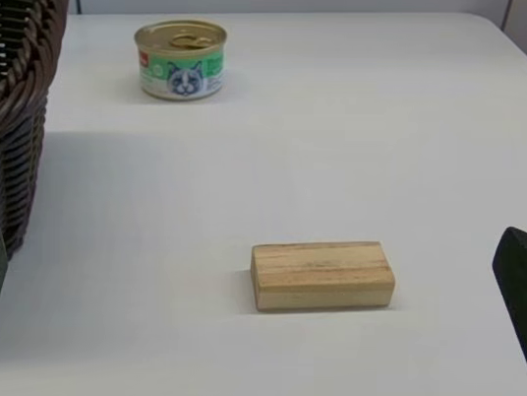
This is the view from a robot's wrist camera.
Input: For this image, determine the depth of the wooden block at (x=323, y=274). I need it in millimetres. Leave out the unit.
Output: 331
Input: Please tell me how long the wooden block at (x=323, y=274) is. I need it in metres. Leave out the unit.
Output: 0.073
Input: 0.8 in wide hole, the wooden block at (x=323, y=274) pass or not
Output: nope
